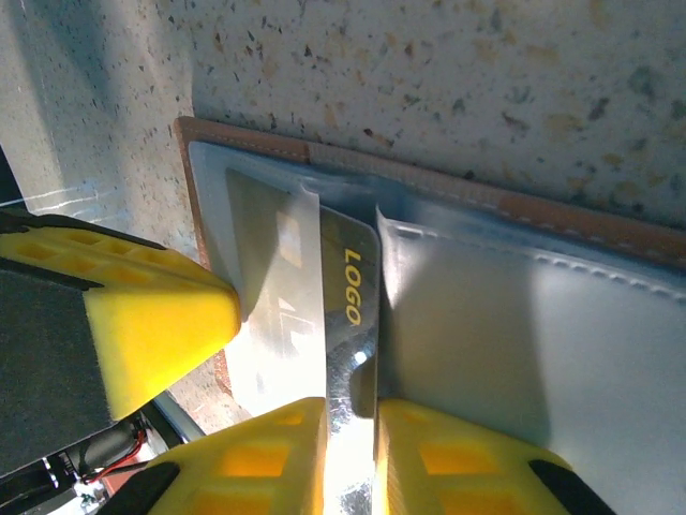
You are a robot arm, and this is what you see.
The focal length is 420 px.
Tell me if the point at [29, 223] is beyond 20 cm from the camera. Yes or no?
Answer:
No
